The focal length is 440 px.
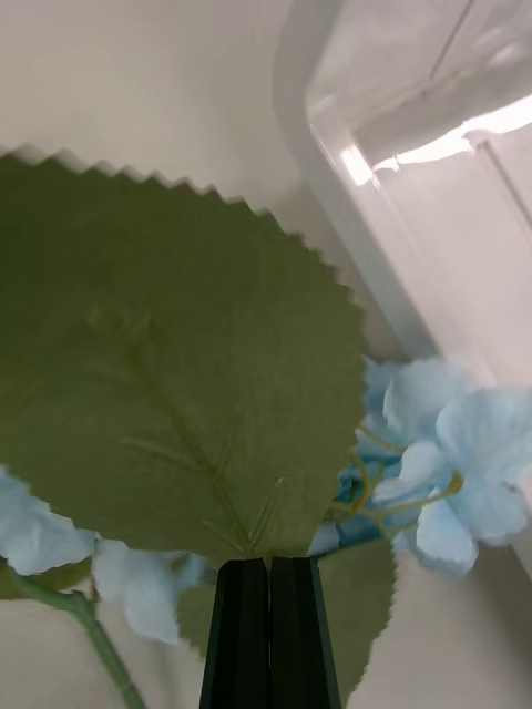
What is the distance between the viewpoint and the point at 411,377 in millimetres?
146

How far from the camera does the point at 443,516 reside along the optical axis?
0.155 metres

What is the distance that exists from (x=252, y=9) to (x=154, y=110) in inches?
2.46

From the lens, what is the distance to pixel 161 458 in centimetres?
10.1

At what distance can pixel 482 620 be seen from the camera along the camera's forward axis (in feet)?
0.600

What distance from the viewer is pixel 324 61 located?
13.4 centimetres

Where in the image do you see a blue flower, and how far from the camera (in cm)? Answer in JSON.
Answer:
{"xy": [444, 454], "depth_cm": 14.8}

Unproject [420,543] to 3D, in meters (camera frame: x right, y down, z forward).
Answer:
(0.057, 0.067, 0.154)

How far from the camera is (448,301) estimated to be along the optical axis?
18.4 cm

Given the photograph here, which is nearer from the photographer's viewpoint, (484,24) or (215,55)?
(484,24)

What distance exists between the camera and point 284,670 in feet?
0.249

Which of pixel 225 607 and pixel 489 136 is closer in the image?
pixel 225 607

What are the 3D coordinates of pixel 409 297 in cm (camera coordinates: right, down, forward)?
(5.0, -2.0, 14.6)

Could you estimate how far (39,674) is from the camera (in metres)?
0.181

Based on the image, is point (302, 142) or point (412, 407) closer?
point (412, 407)

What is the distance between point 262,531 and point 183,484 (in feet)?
0.074

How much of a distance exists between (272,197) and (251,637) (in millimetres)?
162

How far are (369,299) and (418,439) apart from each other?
0.212 ft
